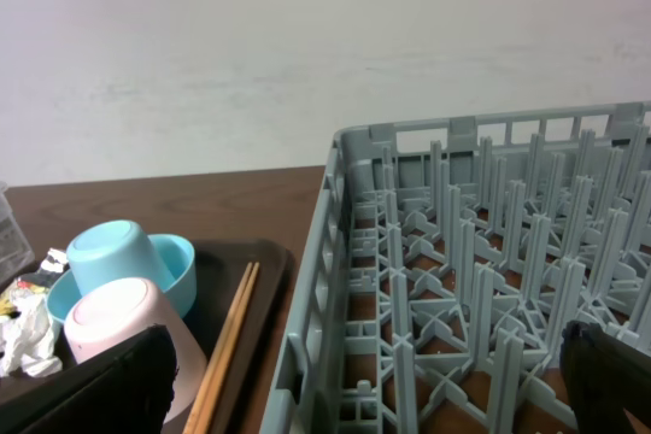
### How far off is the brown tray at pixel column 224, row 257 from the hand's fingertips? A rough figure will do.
I'd put it at 36 cm.

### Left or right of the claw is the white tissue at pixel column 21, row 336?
left

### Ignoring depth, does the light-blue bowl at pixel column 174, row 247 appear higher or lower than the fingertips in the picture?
In the picture, the light-blue bowl at pixel column 174, row 247 appears higher than the fingertips.

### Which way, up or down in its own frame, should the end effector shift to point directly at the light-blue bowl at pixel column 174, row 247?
It's down in the gripper's frame.

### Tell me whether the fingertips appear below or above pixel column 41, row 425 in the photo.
In the photo, the fingertips are above pixel column 41, row 425.

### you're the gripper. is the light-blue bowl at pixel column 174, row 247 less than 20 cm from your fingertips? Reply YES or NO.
NO

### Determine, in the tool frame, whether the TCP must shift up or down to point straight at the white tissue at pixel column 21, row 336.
Move down.

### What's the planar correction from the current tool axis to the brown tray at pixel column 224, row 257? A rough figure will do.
The gripper should go 15 cm to the left and 15 cm down.

